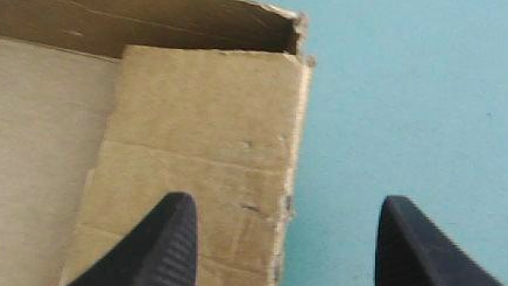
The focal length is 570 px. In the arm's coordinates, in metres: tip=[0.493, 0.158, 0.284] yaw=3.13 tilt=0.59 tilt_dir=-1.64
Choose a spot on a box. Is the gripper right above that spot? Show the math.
Box: at (77, 90)
Spot straight below the gripper: (273, 228)
Gap right in the image ≈ -0.103 m
Gap up in the image ≈ 0.068 m
Image right, in the arm's axes = (cos(yaw), sin(yaw)) = (cos(3.13), sin(3.13)) = (-1.000, 0.012)
Image up, in the arm's axes = (-sin(yaw), cos(yaw)) = (-0.012, -1.000)
Move = gap right × image right + gap up × image up = -0.103 × (-1.000, 0.012) + 0.068 × (-0.012, -1.000) = (0.102, -0.069) m
New position = tip + move = (0.493, 0.158) + (0.102, -0.069) = (0.595, 0.089) m
Length of the move = √(0.102² + (-0.069)²) = 0.123 m
Lined up (within 0.02 m)? 0.123 ≥ 0.02, so no
